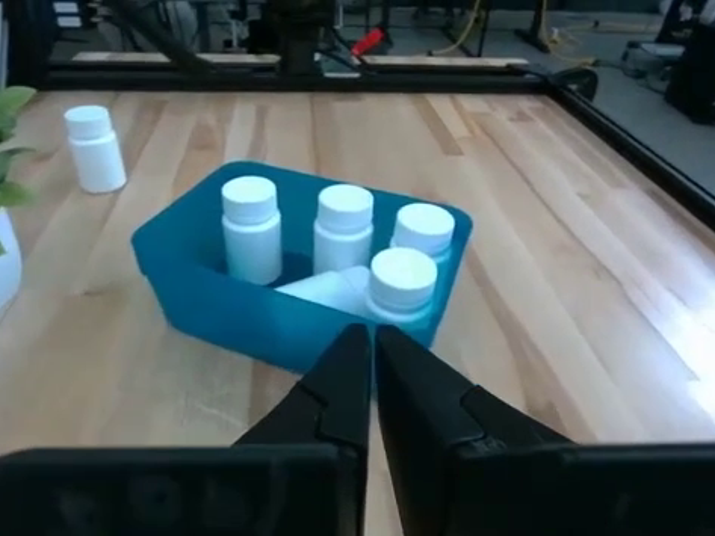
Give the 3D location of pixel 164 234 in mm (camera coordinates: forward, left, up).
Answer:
(293, 118, 20)

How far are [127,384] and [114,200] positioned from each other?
220 mm

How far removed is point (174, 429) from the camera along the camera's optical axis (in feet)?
0.853

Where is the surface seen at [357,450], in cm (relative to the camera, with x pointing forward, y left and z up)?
(5.7, 0.0, -2.1)

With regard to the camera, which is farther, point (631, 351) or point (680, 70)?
point (680, 70)

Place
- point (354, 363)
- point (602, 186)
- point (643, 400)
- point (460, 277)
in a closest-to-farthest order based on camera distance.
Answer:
point (354, 363) < point (643, 400) < point (460, 277) < point (602, 186)

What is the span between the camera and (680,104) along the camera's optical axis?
3.208 m

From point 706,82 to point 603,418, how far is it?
3.557m

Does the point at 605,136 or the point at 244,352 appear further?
the point at 605,136

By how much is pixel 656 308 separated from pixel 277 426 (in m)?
0.379

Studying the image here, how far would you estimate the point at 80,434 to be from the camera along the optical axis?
255 mm

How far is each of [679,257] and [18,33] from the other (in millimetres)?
771

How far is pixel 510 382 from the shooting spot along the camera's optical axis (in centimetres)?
30.3

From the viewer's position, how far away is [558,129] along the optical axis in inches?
24.93

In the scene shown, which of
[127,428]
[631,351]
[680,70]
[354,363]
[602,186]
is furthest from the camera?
[680,70]

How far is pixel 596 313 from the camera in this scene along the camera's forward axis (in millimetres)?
358

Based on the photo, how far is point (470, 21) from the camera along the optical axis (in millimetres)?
3942

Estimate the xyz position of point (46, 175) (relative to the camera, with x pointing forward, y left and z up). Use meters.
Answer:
(0.462, 0.304, 0.090)

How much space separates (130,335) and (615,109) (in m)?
3.531

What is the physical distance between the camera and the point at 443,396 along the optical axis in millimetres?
72

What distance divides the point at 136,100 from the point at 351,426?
2.234ft

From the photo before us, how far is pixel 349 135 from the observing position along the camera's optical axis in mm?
581

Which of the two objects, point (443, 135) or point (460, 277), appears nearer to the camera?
point (460, 277)
